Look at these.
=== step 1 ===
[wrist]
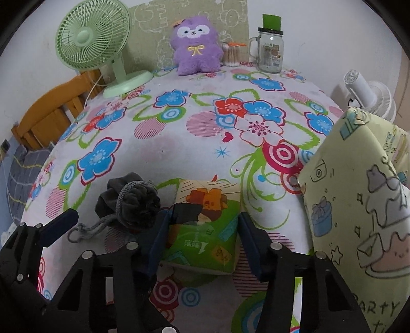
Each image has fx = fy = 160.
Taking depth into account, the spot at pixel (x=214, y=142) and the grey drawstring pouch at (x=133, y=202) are 120 mm apart.
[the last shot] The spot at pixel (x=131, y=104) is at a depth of 293 mm.
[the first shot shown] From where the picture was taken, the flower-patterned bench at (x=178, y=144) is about 195 mm away.
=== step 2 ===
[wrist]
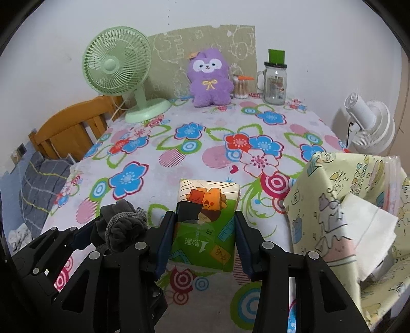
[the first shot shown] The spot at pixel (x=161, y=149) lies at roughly 192 mm from the camera.
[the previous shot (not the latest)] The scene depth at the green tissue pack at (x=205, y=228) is 105 mm.
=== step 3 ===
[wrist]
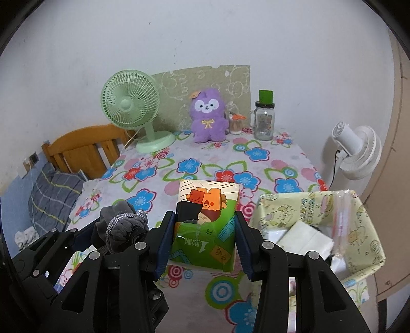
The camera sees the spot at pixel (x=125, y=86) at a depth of 384 mm.
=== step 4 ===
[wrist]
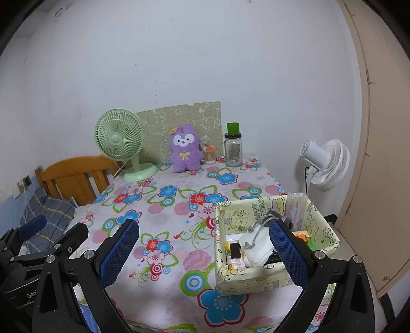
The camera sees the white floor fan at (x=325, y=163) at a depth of 609 mm.
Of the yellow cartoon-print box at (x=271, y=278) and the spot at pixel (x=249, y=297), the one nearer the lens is the yellow cartoon-print box at (x=271, y=278).
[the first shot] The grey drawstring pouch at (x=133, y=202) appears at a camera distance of 109 mm.
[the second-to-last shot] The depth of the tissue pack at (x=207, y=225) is 107 mm.
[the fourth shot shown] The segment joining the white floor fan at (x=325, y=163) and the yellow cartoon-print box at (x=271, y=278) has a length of 703 mm.
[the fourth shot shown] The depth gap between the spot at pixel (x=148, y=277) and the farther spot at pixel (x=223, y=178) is 337 mm.
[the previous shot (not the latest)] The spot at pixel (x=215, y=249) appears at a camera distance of 97 mm.
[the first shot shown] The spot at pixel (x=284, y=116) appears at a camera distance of 215 mm.
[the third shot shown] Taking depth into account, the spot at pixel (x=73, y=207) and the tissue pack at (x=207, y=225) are 938 mm apart.
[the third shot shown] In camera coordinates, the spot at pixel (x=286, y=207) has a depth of 216 mm.
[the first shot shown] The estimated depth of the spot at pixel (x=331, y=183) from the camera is 81 mm.
